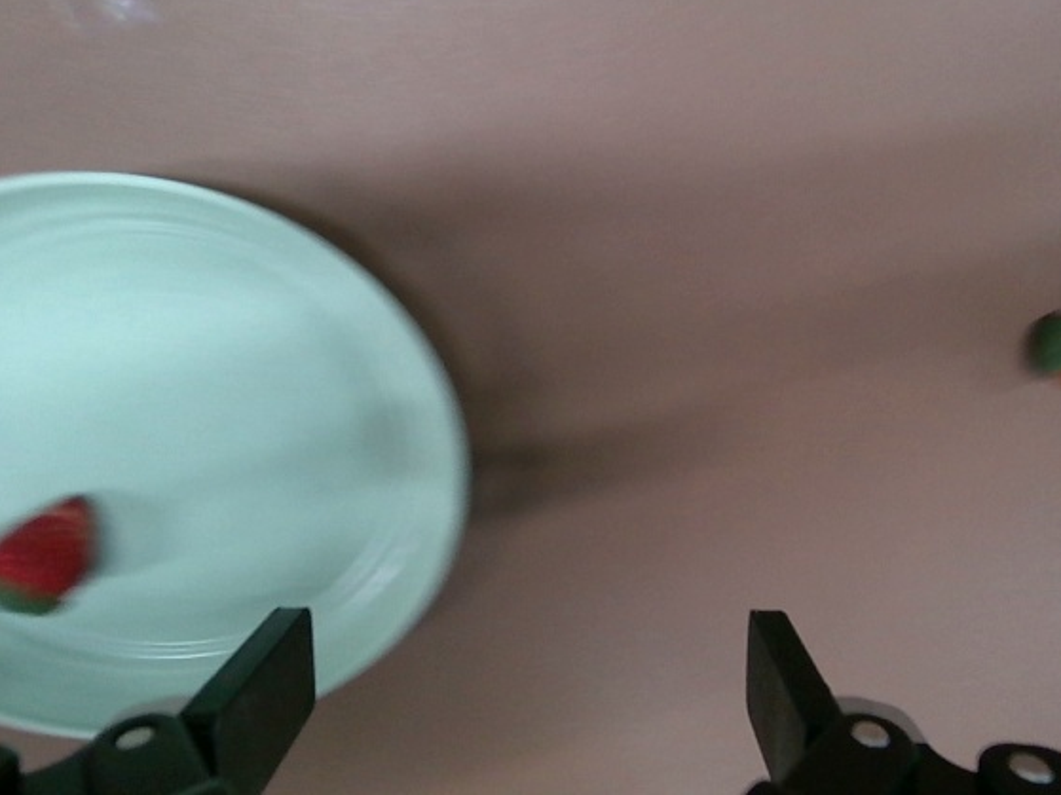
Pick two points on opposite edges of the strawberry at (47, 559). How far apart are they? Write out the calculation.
Real size ≈ 2.7 cm
Endpoints: (22, 522), (68, 590)
Size in the image = sqrt((68 - 22)^2 + (590 - 522)^2) = 82 px
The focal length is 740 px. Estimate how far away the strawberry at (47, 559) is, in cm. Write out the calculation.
Depth = focal length * real size / size in the image = 740 * 2.7 / 82 = 24.4 cm
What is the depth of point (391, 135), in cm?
23.9
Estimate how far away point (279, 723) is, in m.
0.134
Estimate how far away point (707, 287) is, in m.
0.279
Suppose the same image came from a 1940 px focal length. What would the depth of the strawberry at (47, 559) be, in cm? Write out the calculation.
Depth = focal length * real size / size in the image = 1940 * 2.7 / 82 = 63.9 cm
